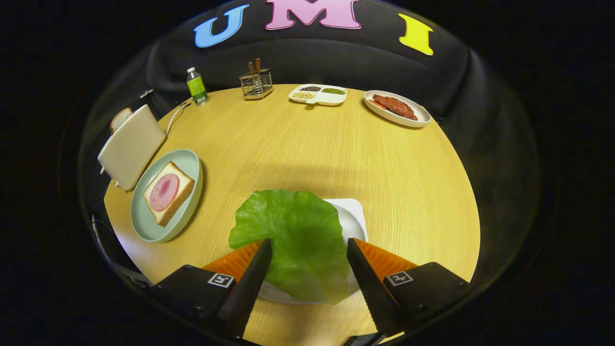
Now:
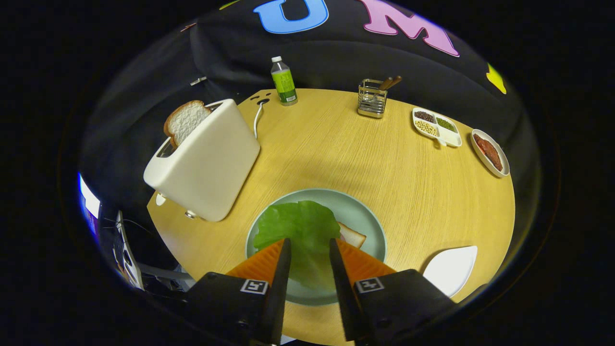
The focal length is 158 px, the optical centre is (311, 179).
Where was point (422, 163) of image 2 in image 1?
[277, 122]
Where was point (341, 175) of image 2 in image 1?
[200, 144]
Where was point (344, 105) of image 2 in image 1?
[239, 96]
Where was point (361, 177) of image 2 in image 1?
[212, 142]
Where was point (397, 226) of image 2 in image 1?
[222, 173]
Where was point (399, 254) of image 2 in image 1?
[217, 200]
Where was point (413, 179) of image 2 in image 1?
[257, 136]
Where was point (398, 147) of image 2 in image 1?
[259, 115]
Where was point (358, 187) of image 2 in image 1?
[206, 149]
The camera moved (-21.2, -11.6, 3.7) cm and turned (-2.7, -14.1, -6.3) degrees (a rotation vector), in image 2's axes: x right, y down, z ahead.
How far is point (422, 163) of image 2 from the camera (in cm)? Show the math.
Match in image 1: (277, 122)
Lens distortion: too large to triangulate
Depth by eye ≈ 27.0 cm
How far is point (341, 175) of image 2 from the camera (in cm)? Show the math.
Match in image 1: (200, 144)
Lens distortion: too large to triangulate
Depth by eye ≈ 28.2 cm
